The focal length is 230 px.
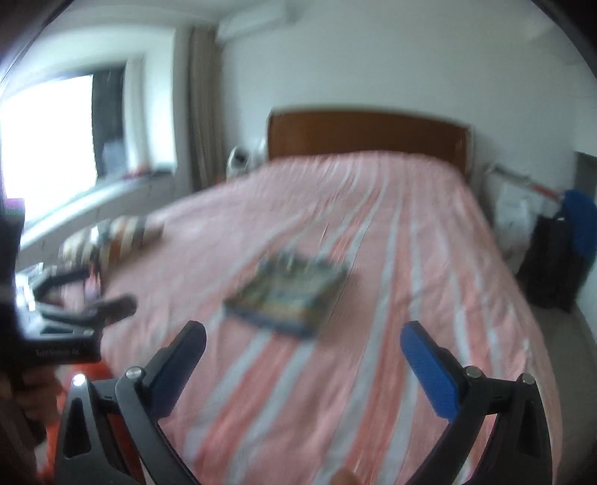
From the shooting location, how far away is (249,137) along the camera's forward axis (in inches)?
86.74

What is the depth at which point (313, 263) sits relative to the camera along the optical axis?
2.012ft

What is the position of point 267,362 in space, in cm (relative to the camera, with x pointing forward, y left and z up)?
(34.7, 5.5, -17.6)

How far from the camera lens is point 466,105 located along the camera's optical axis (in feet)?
3.94

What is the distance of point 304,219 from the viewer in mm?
894

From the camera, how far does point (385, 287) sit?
52.0 centimetres

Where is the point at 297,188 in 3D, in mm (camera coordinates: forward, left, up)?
(1330, 20, 398)

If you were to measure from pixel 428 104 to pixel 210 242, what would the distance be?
1.92 m

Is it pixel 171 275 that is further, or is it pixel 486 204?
pixel 486 204

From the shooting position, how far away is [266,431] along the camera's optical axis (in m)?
0.24

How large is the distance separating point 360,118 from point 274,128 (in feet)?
2.66

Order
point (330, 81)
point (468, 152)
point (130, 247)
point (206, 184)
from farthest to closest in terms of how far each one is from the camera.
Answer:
point (206, 184), point (330, 81), point (468, 152), point (130, 247)

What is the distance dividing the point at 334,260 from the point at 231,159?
1973 millimetres

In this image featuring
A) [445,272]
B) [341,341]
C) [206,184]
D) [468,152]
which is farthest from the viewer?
[206,184]

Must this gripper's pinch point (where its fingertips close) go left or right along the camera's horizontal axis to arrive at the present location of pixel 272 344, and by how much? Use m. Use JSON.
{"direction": "left", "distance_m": 0.051}

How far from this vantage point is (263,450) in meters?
0.22

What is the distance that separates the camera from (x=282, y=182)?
1.47m

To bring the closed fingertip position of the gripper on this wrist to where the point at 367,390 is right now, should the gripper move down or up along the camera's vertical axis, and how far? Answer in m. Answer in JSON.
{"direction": "down", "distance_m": 0.168}

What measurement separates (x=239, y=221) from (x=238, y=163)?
157.8 cm

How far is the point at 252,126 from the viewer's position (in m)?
2.13

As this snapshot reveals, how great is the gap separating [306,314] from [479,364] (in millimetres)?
360

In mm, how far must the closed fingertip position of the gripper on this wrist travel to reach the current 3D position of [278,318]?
306

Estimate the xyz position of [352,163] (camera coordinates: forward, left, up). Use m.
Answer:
(1.567, -0.378, 0.678)

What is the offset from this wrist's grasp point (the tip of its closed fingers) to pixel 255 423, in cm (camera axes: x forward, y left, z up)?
(12.5, 6.4, -19.8)

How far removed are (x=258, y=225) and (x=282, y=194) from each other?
1.399ft

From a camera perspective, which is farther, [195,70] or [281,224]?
[195,70]
